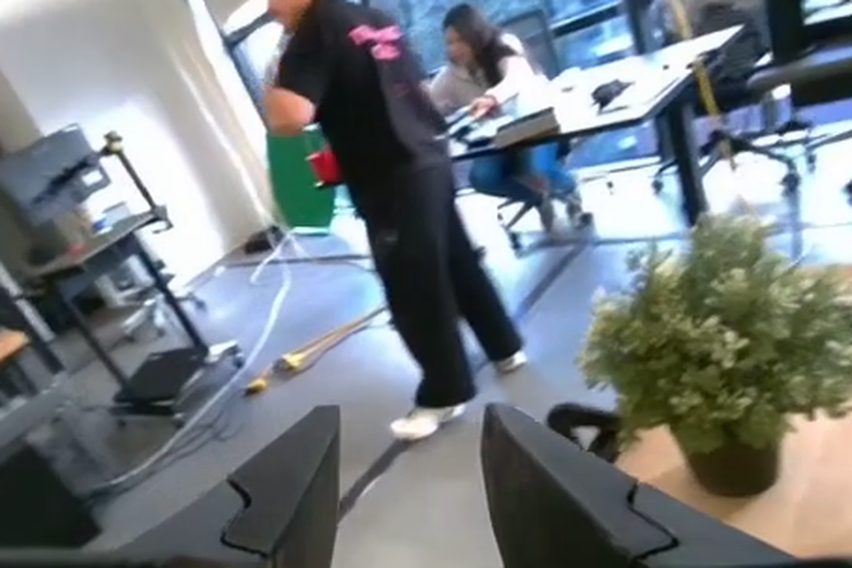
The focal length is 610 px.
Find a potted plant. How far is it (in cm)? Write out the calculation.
Location: (730, 353)
Endpoints: (677, 251), (776, 438)
Size in pixels = √((776 − 677)² + (438 − 251)²) = 212 px
True size ≈ 13.9 cm
Depth = focal length × true size / size in pixels = 610 × 13.9 / 212 = 40.0 cm
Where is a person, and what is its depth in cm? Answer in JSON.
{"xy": [393, 194], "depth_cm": 186.8}
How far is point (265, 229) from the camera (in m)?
5.956
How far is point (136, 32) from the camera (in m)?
5.151
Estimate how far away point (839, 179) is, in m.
2.591
